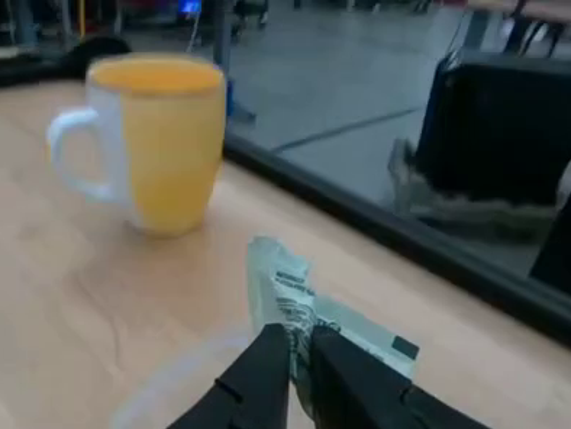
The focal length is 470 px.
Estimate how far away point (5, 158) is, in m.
0.415
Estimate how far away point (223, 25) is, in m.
2.949
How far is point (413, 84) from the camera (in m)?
3.275
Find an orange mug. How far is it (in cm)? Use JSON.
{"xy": [152, 116], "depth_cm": 26.8}
